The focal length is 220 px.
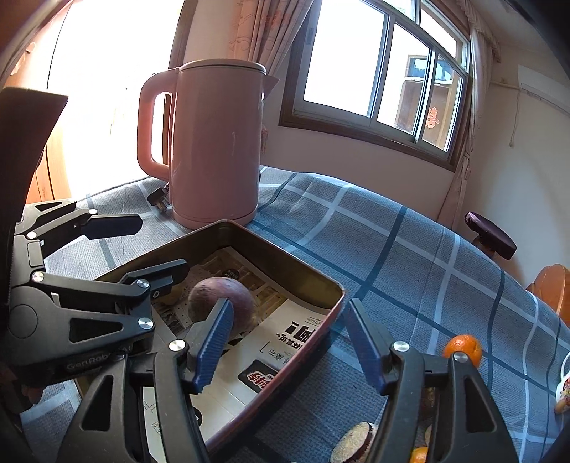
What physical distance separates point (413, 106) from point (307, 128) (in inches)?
40.14

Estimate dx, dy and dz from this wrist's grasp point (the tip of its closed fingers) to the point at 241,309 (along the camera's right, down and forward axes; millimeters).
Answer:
(-33, 8, 16)

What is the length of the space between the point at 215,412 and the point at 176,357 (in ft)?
0.28

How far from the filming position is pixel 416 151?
1338 mm

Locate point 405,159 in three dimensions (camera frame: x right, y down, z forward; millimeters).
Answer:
(867, -630, 1347)

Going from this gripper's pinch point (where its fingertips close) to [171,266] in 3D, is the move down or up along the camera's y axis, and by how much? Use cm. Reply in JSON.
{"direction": "up", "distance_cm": 2.2}

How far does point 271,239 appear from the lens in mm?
297

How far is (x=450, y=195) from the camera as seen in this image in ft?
5.67

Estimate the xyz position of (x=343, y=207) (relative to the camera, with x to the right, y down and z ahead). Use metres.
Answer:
(0.089, -0.060, 0.337)

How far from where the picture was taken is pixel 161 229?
0.891ft

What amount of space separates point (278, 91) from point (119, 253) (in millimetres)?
974

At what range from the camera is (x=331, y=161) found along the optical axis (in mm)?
1169

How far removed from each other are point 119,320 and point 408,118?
1.86 meters

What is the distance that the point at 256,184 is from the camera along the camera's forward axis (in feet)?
1.02

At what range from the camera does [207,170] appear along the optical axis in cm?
25.2

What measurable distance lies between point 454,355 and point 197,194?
29.9cm

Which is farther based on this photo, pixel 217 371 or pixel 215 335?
pixel 217 371

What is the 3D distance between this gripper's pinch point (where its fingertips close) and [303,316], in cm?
7.2

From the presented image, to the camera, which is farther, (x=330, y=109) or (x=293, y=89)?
(x=330, y=109)

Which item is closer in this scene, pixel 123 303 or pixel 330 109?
pixel 123 303

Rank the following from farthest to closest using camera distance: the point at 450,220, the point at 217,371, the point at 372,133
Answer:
1. the point at 450,220
2. the point at 372,133
3. the point at 217,371

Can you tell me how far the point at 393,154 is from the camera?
50.39 inches

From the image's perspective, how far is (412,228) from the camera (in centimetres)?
29.5

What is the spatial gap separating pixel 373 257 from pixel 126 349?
294mm

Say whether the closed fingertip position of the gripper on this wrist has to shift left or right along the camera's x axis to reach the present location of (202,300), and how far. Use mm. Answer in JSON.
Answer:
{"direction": "left", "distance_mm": 59}

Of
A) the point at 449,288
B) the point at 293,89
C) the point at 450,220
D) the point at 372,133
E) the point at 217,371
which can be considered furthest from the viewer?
the point at 450,220

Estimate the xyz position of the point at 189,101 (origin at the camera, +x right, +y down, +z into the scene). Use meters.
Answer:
(-0.119, -0.175, 0.204)
